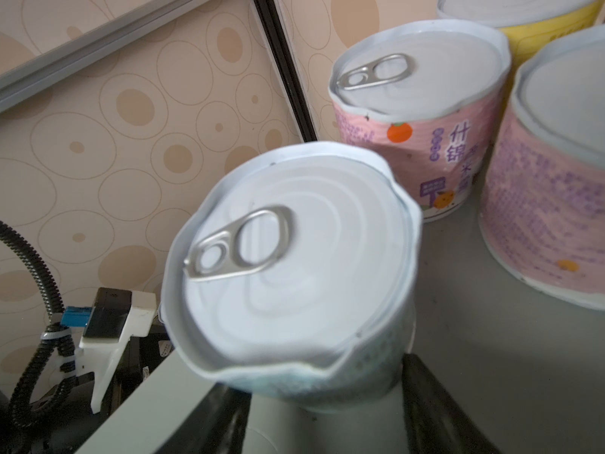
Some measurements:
The distance between the lens and the dented pale-blue can at (297, 267) is 2.8 inches.
Between the grey metal worktop at (514, 373) and the spot at (290, 268), the distance is 3.5 inches.
Looking through the camera, the grey metal worktop at (514, 373) is about 3.3 inches away.
The real-world distance between the spot at (435, 414) and the dented pale-blue can at (297, 267) is approximately 2.0 inches.
The estimated depth of the spot at (542, 427) from the camera is 2.9 inches.
